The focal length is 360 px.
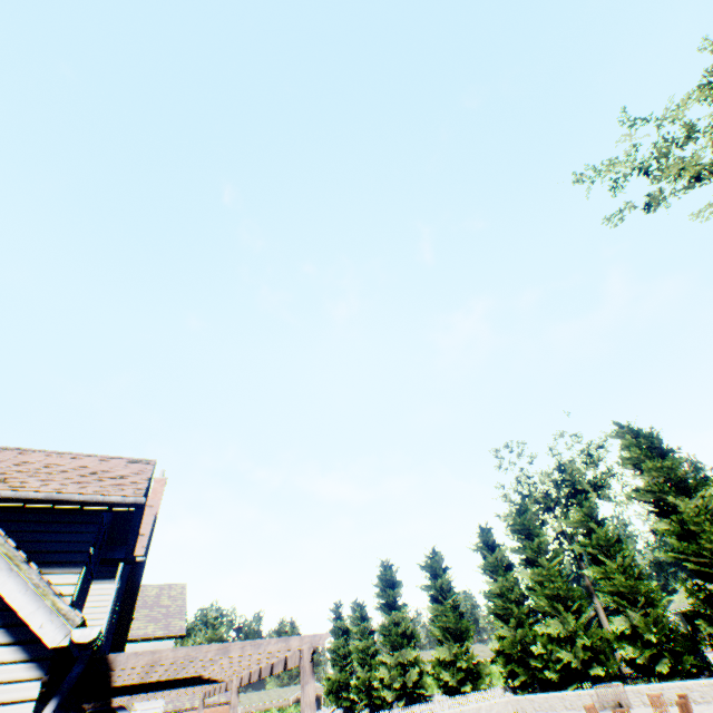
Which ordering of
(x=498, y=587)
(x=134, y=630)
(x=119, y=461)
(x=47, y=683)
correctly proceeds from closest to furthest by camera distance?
1. (x=47, y=683)
2. (x=119, y=461)
3. (x=134, y=630)
4. (x=498, y=587)

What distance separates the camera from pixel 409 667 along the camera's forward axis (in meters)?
36.4

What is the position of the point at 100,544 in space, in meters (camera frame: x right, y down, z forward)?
(-5.55, 4.07, 7.74)

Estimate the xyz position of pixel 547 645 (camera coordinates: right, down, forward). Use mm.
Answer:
(12385, 18740, 23109)

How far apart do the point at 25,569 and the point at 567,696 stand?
29811mm

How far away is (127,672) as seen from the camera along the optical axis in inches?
193

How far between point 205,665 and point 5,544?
373 centimetres

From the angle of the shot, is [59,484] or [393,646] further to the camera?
[393,646]

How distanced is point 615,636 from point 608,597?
1972 mm

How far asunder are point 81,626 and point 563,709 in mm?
29441

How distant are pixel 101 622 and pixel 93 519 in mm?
8394

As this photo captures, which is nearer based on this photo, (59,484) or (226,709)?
(59,484)

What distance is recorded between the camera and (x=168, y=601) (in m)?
29.1

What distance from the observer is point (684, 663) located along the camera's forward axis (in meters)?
18.9

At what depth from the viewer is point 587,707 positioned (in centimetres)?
1231

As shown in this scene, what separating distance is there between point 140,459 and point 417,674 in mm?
44122

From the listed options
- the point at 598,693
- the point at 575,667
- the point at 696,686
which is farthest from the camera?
the point at 575,667

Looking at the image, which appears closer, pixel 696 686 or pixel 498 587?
pixel 696 686

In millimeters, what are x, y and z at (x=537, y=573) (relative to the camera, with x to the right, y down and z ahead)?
(13378, 16012, 26344)

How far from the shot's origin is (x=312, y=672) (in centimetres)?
508

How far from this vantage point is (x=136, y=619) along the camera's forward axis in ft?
86.3

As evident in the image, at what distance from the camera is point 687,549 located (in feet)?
63.7

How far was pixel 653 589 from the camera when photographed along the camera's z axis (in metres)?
21.2
